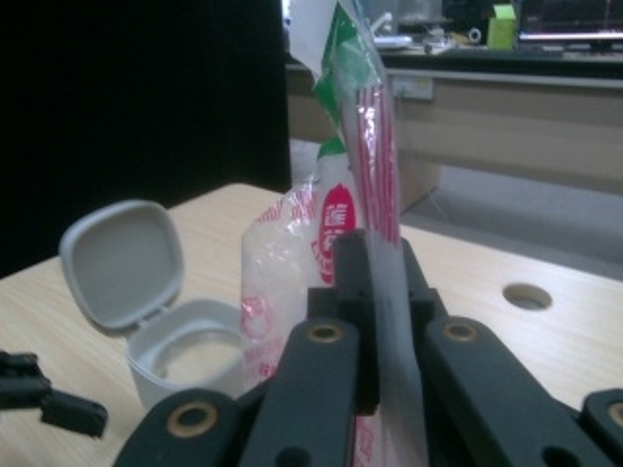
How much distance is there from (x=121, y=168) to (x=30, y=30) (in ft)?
1.135

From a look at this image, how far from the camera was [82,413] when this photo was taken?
269 mm

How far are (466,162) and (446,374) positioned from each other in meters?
1.845

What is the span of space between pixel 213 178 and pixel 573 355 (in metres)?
1.161

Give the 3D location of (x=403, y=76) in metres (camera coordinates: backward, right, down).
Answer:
(-1.723, 0.381, -0.643)

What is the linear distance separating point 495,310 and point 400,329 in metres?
0.410

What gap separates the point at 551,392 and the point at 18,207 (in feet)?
3.477

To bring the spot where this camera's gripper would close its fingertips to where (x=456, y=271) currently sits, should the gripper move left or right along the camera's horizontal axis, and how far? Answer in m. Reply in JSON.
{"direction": "right", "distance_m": 0.163}

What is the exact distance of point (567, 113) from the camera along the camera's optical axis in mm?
1487

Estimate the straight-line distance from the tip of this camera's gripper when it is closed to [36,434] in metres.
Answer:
0.357

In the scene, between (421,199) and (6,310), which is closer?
(6,310)

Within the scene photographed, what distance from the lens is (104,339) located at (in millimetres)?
438

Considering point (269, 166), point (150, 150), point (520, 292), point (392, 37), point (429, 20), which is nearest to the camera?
point (520, 292)

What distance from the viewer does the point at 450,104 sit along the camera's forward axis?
1.686 metres

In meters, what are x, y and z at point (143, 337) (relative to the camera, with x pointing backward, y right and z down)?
(-0.275, -0.108, 0.067)

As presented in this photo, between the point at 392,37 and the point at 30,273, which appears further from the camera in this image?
the point at 392,37

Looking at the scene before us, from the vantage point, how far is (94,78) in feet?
3.329

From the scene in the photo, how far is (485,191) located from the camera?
2389mm

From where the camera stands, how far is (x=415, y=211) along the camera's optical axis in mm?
2220

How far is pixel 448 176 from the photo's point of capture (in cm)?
258.2

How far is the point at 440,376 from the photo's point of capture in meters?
0.064

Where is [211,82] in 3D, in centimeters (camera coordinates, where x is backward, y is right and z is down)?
(-128.5, -30.0, -45.5)

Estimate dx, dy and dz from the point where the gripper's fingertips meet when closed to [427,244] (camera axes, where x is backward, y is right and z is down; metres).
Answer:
(-0.457, 0.144, 0.008)

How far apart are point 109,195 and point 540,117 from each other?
1.477 m

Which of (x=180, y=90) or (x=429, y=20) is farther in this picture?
(x=429, y=20)

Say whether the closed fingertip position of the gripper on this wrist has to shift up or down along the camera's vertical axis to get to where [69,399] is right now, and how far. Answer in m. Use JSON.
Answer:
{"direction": "down", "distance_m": 0.098}

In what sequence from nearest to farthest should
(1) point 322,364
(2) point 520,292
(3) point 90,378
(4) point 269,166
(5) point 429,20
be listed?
(1) point 322,364 → (3) point 90,378 → (2) point 520,292 → (4) point 269,166 → (5) point 429,20
